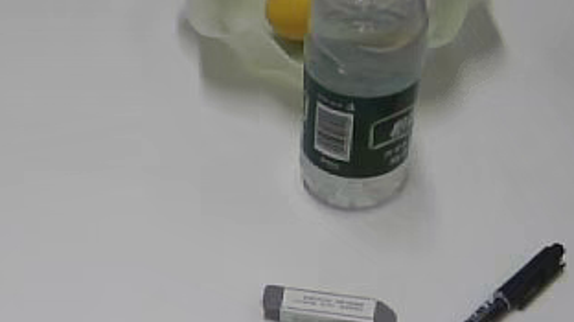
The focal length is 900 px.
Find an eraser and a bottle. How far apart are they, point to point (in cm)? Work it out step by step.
Eraser: pixel (346, 313), depth: about 43.4 cm
Bottle: pixel (367, 23), depth: about 40.9 cm
Offset in the image plane: about 13.2 cm
Depth offset = 43.4 - 40.9 = 2.5 cm
Total distance = sqrt(offset in the image plane^2 + depth offset^2) = sqrt(13.2^2 + 2.5^2) = 13.4 cm
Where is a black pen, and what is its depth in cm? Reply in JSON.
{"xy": [543, 267], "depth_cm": 45.1}
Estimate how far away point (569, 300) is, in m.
0.449
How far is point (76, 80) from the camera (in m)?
0.572
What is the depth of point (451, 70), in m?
0.571
